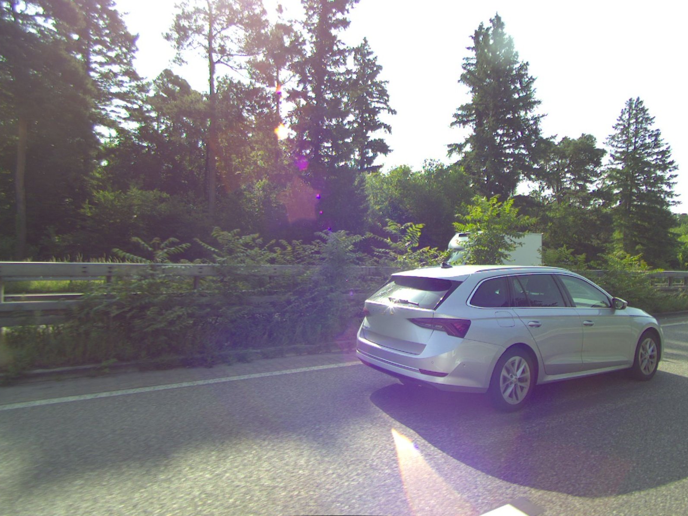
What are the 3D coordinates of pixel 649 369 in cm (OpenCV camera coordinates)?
(431, 151, 599)

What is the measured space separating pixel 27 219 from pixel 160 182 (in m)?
15.1

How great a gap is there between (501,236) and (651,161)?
7196 cm

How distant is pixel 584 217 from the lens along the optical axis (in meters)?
53.4

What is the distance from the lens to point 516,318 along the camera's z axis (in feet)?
14.5

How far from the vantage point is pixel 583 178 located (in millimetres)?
54696

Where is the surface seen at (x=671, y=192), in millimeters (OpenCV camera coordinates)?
(49887, -9586, 64882)

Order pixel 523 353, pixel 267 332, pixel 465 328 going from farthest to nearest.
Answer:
1. pixel 523 353
2. pixel 465 328
3. pixel 267 332

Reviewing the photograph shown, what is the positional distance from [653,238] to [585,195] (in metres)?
22.6

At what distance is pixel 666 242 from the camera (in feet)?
221

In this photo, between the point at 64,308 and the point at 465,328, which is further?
the point at 64,308

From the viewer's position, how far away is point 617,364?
6165 millimetres

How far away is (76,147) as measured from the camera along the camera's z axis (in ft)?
110

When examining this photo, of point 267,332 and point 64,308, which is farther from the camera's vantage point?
point 64,308

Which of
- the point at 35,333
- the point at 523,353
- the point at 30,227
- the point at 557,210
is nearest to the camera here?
the point at 523,353

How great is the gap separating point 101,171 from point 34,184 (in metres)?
8.06

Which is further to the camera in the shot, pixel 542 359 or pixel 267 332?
pixel 542 359

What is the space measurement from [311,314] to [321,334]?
0.16 metres

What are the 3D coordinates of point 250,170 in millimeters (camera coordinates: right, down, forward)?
(-8697, -7756, 39122)

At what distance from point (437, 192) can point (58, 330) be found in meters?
36.7

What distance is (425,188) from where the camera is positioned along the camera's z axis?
134 ft

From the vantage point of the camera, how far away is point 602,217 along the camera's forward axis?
172ft

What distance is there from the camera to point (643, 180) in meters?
67.8
